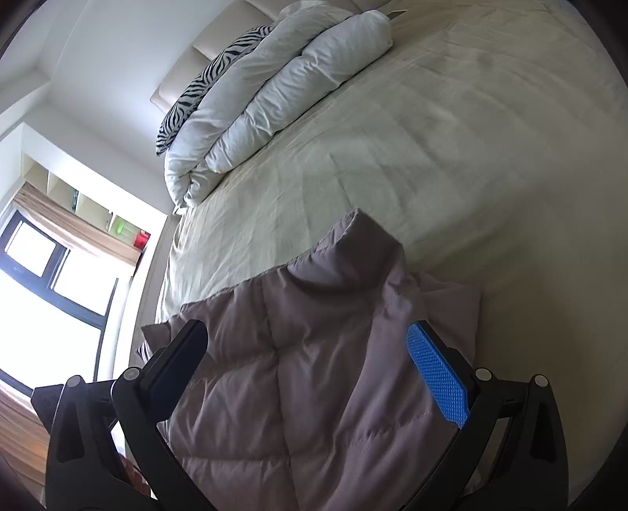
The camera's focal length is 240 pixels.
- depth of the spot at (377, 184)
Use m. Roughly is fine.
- ~0.29 metres.
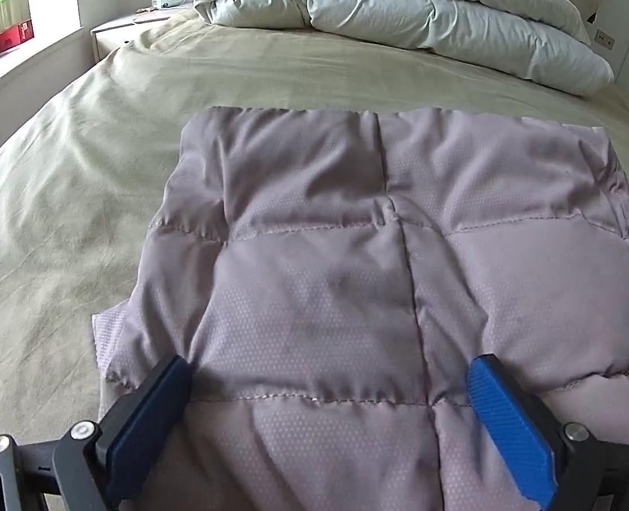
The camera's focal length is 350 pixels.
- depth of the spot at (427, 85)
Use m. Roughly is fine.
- ~0.43 metres.
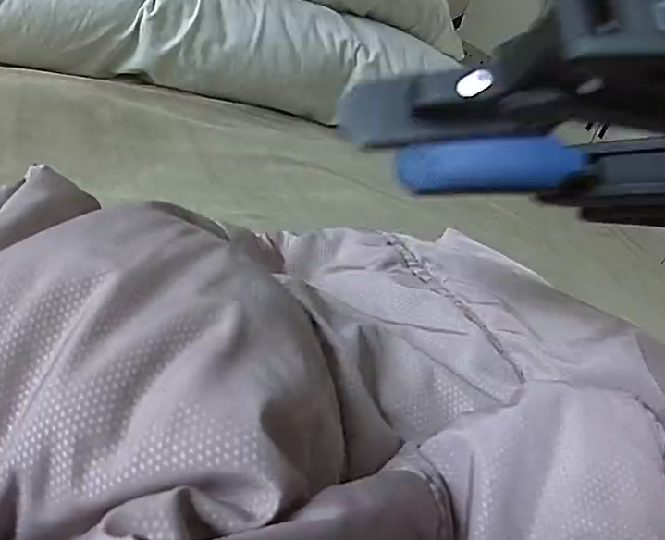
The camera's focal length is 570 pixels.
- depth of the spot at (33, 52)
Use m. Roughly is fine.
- ~0.49 metres.
